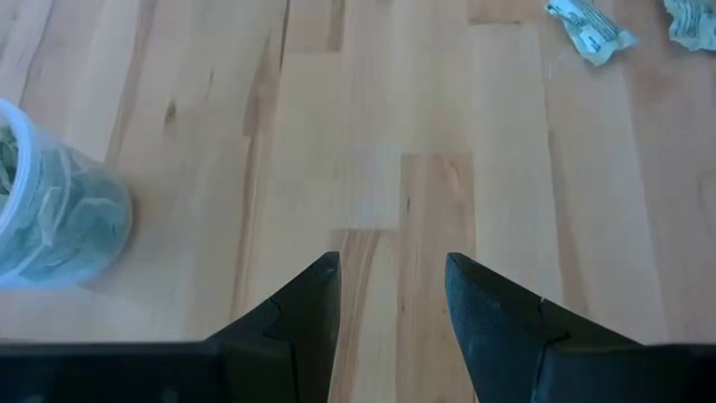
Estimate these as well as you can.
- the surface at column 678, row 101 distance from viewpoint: 20.5 cm
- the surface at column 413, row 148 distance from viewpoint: 22.6 cm
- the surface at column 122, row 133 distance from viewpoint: 27.0 cm
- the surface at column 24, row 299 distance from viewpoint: 24.5 cm
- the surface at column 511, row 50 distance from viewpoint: 23.3 cm
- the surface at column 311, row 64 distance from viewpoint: 25.7 cm
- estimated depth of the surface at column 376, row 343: 19.9 cm
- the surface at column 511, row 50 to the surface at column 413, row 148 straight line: 9.2 cm
